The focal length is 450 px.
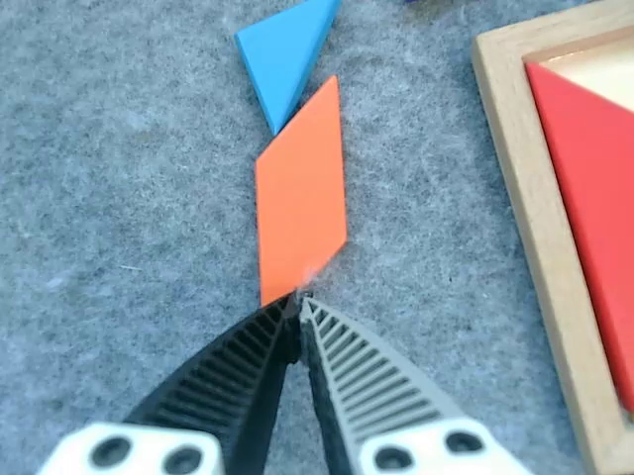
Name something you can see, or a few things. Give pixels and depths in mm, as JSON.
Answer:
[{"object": "parallelogram", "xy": [299, 193], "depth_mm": 124}, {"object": "small triangle", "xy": [285, 51], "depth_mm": 129}]

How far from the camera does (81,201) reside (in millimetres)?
140

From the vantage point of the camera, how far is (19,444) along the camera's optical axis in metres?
0.137

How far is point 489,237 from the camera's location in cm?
12.7

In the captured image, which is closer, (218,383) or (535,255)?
(218,383)

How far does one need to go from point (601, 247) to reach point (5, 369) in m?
0.175

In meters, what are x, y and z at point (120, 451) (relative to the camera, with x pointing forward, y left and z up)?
(0.073, 0.032, -0.035)

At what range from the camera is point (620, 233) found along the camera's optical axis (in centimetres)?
11.4

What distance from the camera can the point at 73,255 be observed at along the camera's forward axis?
0.457ft

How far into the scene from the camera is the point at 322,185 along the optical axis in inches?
4.87

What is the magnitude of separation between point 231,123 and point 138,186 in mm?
35

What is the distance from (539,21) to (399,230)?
6.7 cm

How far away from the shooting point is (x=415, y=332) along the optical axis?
0.127 m

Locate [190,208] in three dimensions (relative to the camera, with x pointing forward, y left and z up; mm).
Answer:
(137, 38, 9)

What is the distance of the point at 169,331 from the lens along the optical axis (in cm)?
13.5

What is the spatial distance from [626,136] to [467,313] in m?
0.061
